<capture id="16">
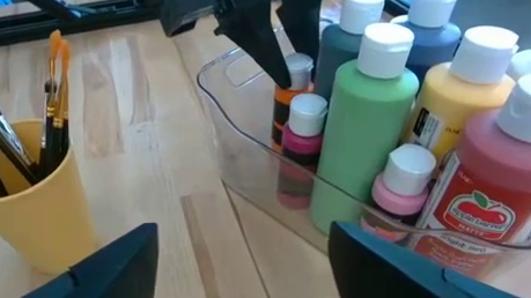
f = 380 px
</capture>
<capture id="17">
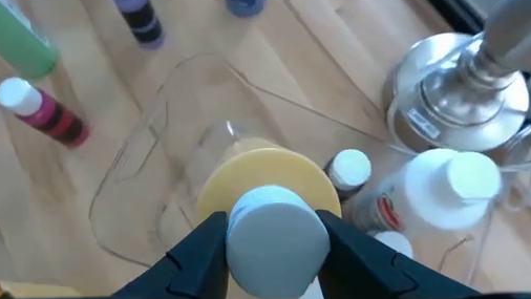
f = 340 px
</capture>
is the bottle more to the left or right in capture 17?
left

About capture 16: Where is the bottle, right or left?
right

